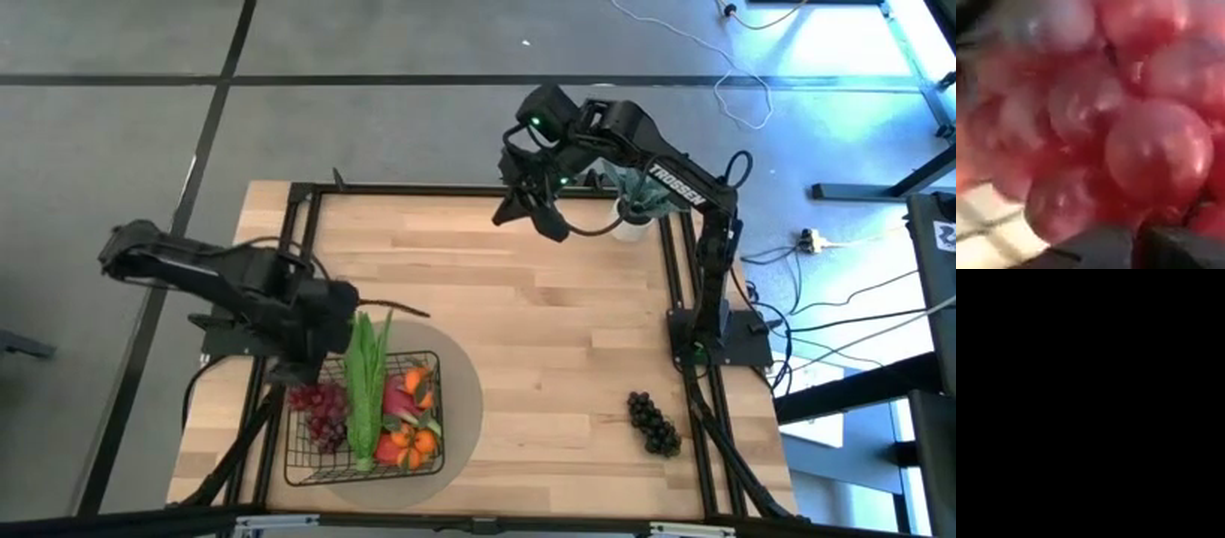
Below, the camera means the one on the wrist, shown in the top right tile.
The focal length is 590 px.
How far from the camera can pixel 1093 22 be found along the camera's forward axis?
147mm

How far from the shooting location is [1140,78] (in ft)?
0.46

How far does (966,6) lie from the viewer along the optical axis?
25.9 cm

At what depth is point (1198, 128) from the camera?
0.402ft

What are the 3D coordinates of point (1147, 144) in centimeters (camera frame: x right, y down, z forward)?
(1.2, 0.2, 12.0)

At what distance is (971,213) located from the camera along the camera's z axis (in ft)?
0.95

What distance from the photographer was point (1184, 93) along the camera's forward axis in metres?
0.13

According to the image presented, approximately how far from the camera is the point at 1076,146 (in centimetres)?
13.9

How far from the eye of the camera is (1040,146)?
0.15 meters

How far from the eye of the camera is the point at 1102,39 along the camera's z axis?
14.7 cm
